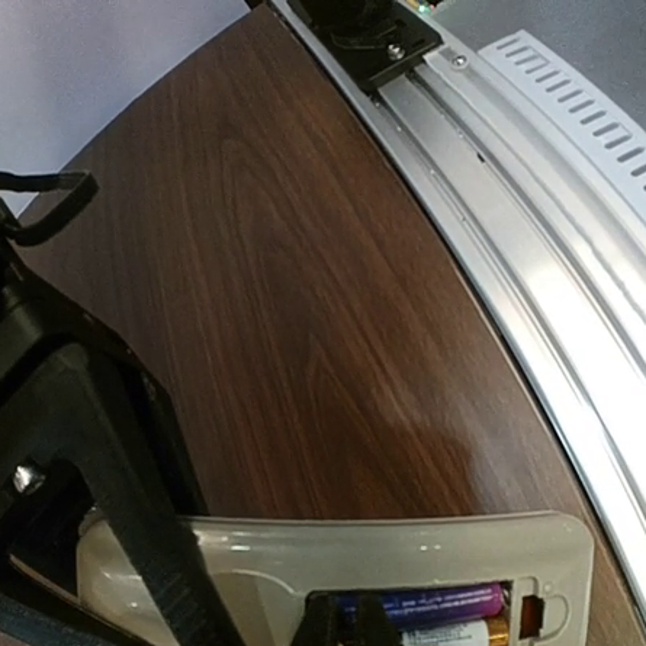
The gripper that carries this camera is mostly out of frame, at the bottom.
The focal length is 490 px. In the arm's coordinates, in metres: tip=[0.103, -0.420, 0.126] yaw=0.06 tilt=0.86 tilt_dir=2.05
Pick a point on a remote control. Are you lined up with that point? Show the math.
Remote control: pixel (301, 545)
Spot straight below the gripper: (352, 614)
Offset right in the image ~ -0.010 m
Offset up in the image ~ 0.016 m
Image right, in the arm's axes = (cos(yaw), sin(yaw)) = (cos(0.06), sin(0.06)) = (0.998, 0.060)
Image up, in the arm's axes = (-sin(yaw), cos(yaw)) = (-0.060, 0.998)
Move = offset right * image right + offset up * image up = -0.010 * (0.998, 0.060) + 0.016 * (-0.060, 0.998) = (-0.011, 0.015) m
Target = tip + move = (0.103, -0.420) + (-0.011, 0.015) = (0.092, -0.405) m
Distance to move = sqrt((-0.011)**2 + 0.015**2) = 0.019 m
Lined up (within 0.02 m)? 0.019 < 0.02, so yes
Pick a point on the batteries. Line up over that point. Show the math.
Batteries: pixel (446, 616)
Spot straight below the gripper: (352, 614)
Offset right in the image ~ 0.017 m
Offset up in the image ~ -0.002 m
Image right, in the arm's axes = (cos(yaw), sin(yaw)) = (cos(0.06), sin(0.06)) = (0.998, 0.060)
Image up, in the arm's axes = (-sin(yaw), cos(yaw)) = (-0.060, 0.998)
Move = offset right * image right + offset up * image up = 0.017 * (0.998, 0.060) + (-0.002) * (-0.060, 0.998) = (0.017, -0.001) m
Target = tip + move = (0.103, -0.420) + (0.017, -0.001) = (0.120, -0.421) m
Distance to move = sqrt(0.017**2 + (-0.001)**2) = 0.017 m
Lined up before moving (within 0.02 m)? 0.017 < 0.02, so yes
